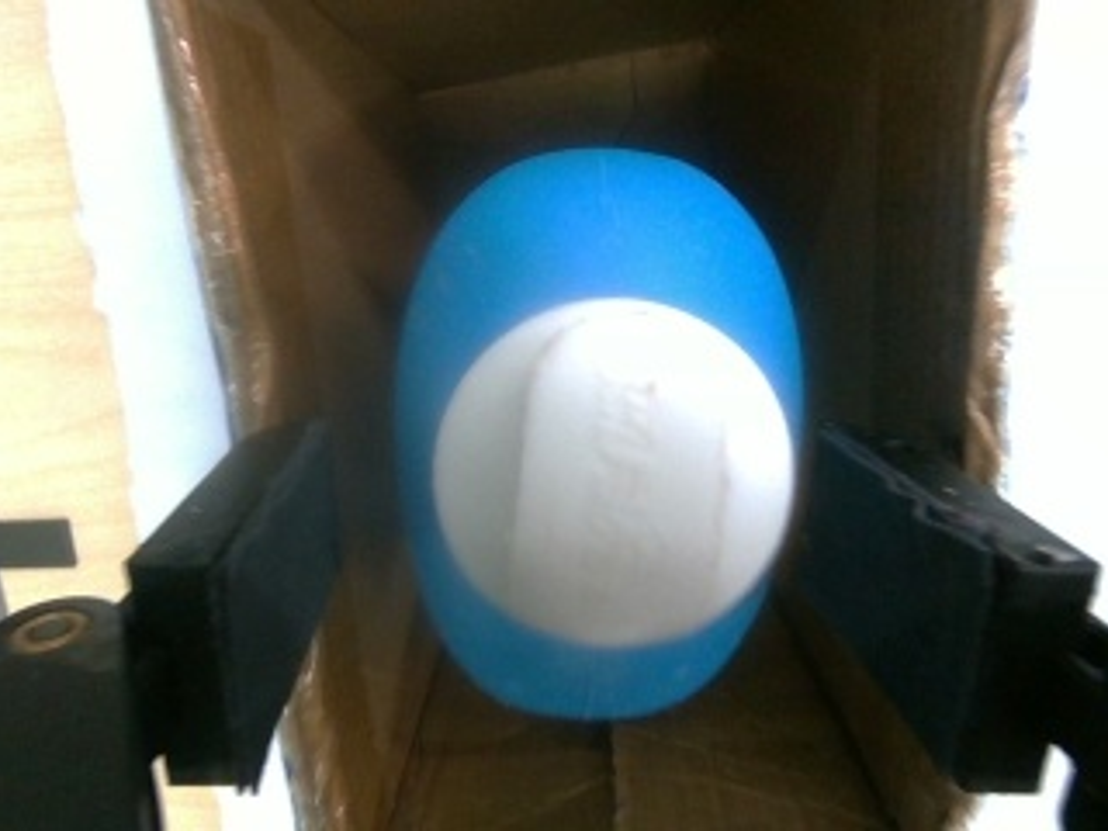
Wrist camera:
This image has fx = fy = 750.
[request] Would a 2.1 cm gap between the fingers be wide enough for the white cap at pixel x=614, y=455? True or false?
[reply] false
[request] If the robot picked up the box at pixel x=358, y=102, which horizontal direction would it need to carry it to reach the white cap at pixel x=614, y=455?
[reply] right
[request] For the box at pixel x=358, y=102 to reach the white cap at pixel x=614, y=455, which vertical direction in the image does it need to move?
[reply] down
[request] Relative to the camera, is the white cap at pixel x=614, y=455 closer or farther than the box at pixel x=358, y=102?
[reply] closer
